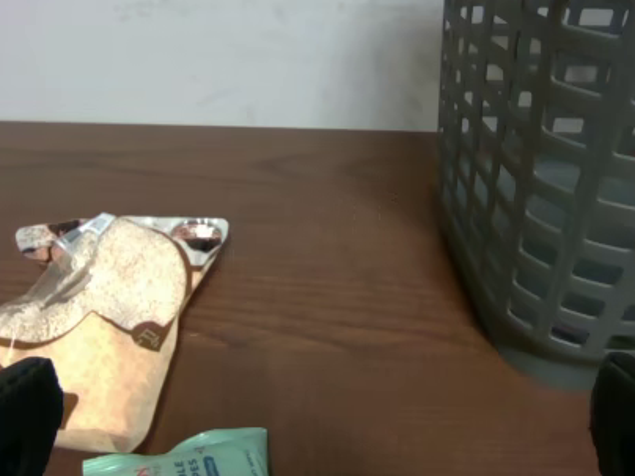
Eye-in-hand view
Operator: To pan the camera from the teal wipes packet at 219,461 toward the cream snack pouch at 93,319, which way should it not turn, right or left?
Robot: Right.
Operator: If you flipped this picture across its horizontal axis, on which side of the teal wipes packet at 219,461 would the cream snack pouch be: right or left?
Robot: Left.
